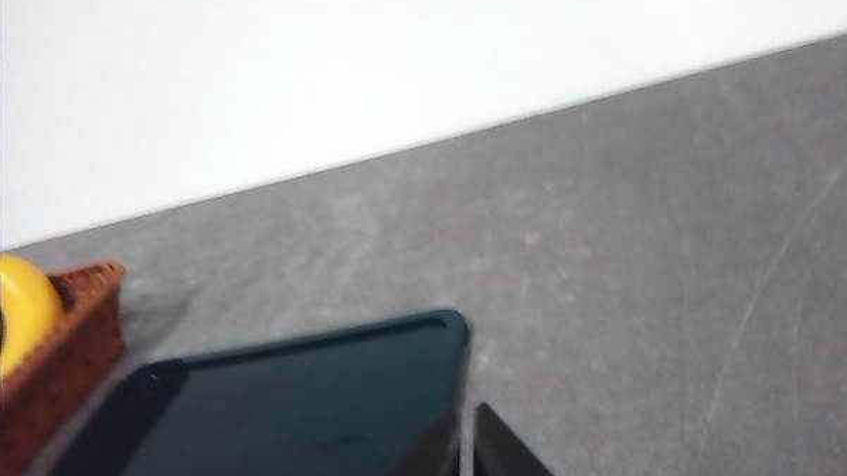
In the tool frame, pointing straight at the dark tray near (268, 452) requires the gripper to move down.
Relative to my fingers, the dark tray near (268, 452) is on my left.
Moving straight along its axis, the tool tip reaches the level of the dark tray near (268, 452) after 0.200 m.
